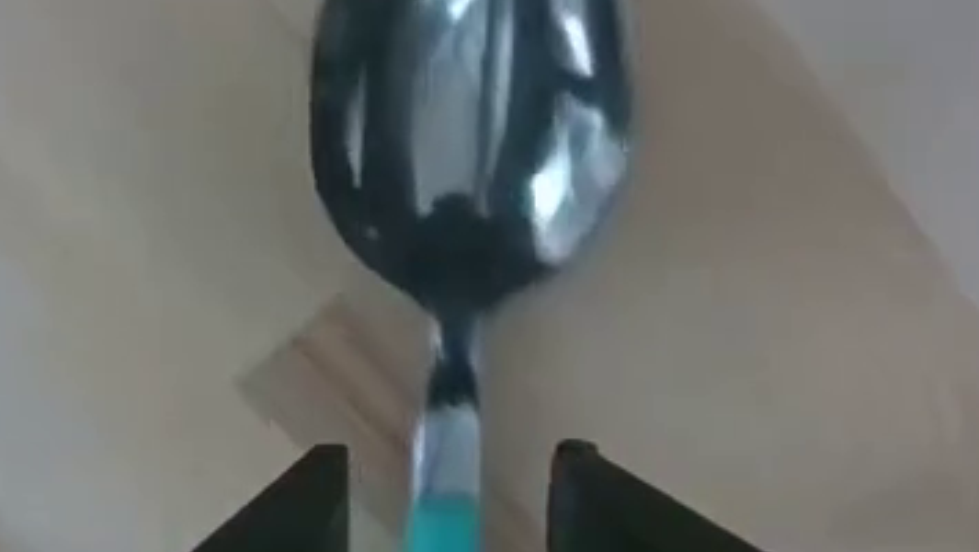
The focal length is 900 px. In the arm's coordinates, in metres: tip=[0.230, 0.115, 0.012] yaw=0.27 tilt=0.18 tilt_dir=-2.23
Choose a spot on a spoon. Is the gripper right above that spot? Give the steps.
Spoon: pixel (472, 120)
Where the gripper would land: (454, 443)
Offset right in the picture ≈ 0.000 m
Offset up in the picture ≈ 0.041 m
Picture right, in the arm's axes = (cos(yaw), sin(yaw)) = (cos(0.27), sin(0.27)) = (0.964, 0.267)
Picture up, in the arm's axes = (-sin(yaw), cos(yaw)) = (-0.267, 0.964)
Move = offset right × picture right + offset up × picture up = 0.000 × (0.964, 0.267) + 0.041 × (-0.267, 0.964) = (-0.011, 0.040) m
New position = tip + move = (0.230, 0.115) + (-0.011, 0.040) = (0.219, 0.155) m
Distance to move = √((-0.011)² + 0.040²) = 0.041 m
Lined up (within 0.02 m)? 0.041 ≥ 0.02, so no
